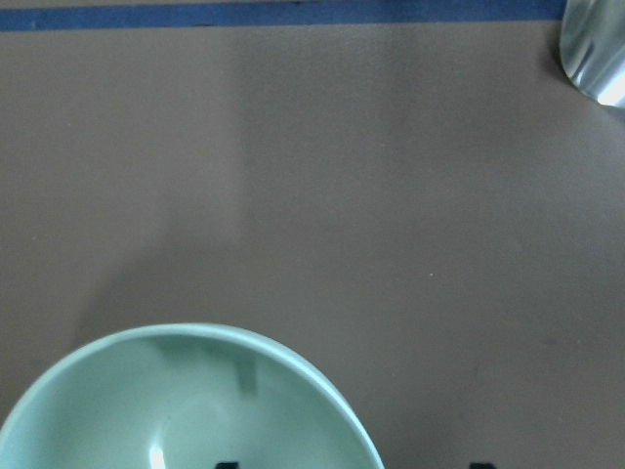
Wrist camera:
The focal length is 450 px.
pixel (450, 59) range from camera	18.7 cm
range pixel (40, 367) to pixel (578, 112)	25.9 cm
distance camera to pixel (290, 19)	19.1 cm
